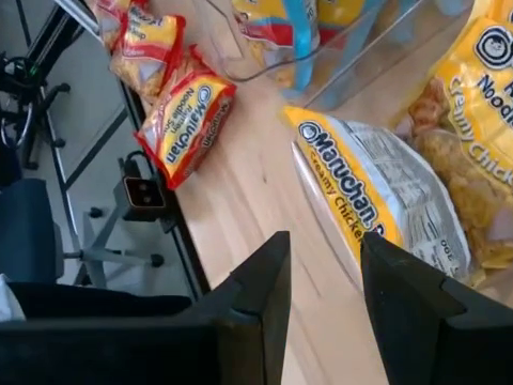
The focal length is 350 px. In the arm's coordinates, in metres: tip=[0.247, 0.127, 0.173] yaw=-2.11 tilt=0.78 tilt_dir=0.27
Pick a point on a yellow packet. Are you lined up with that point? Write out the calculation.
Yellow packet: pixel (374, 203)
Going straight down, the gripper lands at: (421, 248)
Gap right in the image: about -0.016 m
Gap up in the image: about 0.023 m
Image right, in the arm's axes = (cos(yaw), sin(yaw)) = (cos(-2.11), sin(-2.11)) = (-0.513, -0.858)
Image up, in the arm's axes = (-sin(yaw), cos(yaw)) = (0.858, -0.513)
Move = gap right * image right + gap up * image up = -0.016 * (-0.513, -0.858) + 0.023 * (0.858, -0.513) = (0.028, 0.002) m
New position = tip + move = (0.247, 0.127) + (0.028, 0.002) = (0.275, 0.129) m
Distance to move = sqrt(0.028^2 + 0.002^2) = 0.028 m
Lined up (within 0.02 m)? 0.028 >= 0.02, so no
